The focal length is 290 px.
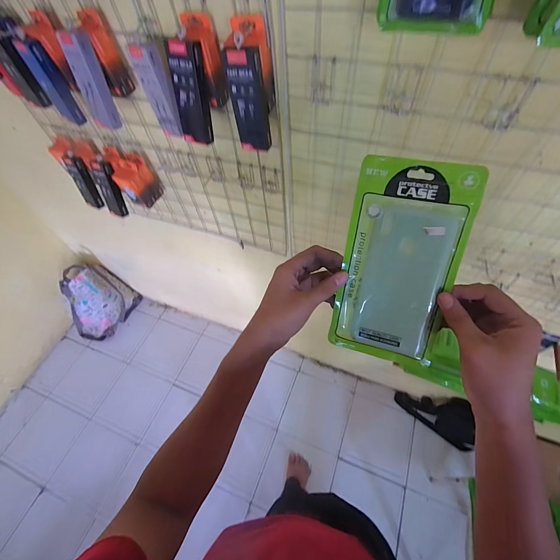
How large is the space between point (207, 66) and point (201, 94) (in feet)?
0.140

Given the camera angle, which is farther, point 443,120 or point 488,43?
point 443,120

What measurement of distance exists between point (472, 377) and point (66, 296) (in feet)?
5.515

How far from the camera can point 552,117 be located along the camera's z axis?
1.287 ft

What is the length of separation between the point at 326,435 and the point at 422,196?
135.1 centimetres

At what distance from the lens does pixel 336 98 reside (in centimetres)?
47.8

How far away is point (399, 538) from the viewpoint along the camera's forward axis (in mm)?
1152

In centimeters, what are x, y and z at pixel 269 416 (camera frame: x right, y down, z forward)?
(-4.7, 65.6, 139.9)

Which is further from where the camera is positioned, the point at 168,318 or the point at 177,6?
the point at 168,318

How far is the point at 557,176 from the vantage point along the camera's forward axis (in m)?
0.440

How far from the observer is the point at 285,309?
31.3cm

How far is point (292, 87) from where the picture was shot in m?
0.494

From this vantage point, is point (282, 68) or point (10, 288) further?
point (10, 288)

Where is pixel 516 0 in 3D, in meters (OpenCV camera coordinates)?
(0.267, -0.313, 0.321)

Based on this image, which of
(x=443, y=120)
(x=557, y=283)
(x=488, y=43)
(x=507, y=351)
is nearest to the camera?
(x=507, y=351)

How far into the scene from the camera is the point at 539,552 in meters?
0.266

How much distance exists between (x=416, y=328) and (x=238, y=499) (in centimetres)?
124.5

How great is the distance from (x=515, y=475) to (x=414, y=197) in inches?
10.87

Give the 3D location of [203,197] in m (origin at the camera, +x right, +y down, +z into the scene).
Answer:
(-0.214, -0.231, 0.814)

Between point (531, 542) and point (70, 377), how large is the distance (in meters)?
1.818

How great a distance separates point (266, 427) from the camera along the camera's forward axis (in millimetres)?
1331

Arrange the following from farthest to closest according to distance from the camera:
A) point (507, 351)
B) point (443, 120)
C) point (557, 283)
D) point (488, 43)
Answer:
point (557, 283), point (443, 120), point (488, 43), point (507, 351)

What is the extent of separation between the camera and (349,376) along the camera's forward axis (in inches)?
58.34
